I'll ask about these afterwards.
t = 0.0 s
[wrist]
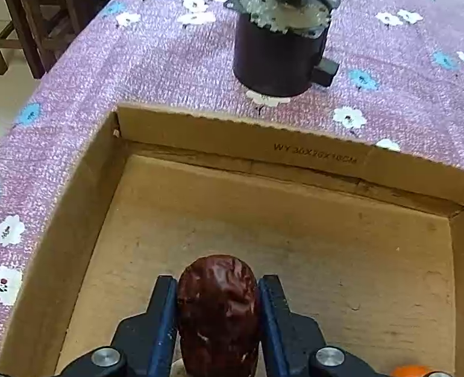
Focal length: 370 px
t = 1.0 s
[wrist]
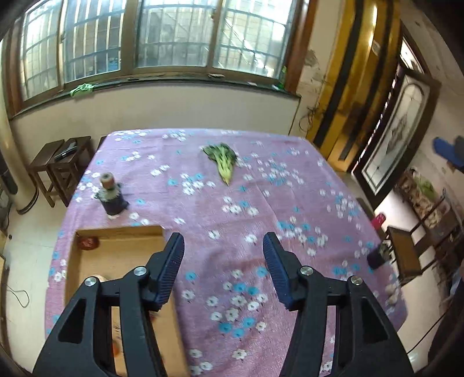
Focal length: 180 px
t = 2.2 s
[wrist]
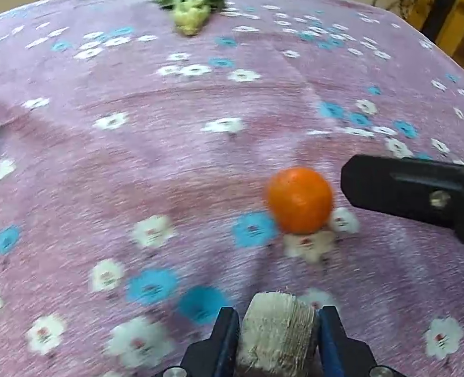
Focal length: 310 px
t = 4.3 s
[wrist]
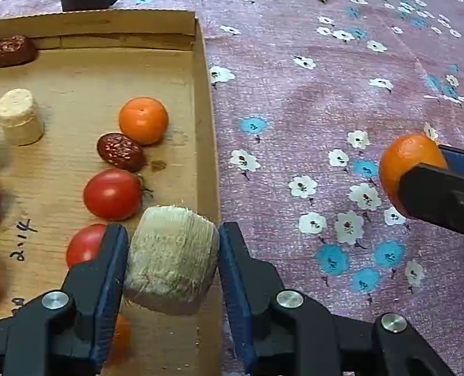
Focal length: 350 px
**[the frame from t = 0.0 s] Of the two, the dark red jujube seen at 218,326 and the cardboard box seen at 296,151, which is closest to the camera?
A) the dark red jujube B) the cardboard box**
A

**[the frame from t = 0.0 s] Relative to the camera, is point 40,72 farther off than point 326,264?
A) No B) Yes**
B

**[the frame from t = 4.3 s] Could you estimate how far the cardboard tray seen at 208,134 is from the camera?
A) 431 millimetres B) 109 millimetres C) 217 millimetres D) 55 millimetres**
C

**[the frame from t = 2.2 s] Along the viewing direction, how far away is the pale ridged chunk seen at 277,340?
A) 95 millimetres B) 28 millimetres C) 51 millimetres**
A

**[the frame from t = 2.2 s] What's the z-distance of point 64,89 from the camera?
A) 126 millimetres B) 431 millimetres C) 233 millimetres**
C

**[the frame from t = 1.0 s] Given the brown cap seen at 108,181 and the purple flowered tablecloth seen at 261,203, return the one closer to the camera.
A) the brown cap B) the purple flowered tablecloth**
A

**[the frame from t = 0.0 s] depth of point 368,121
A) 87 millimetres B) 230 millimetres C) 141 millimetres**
B

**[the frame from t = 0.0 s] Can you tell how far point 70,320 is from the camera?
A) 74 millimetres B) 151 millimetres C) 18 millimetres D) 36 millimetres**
B

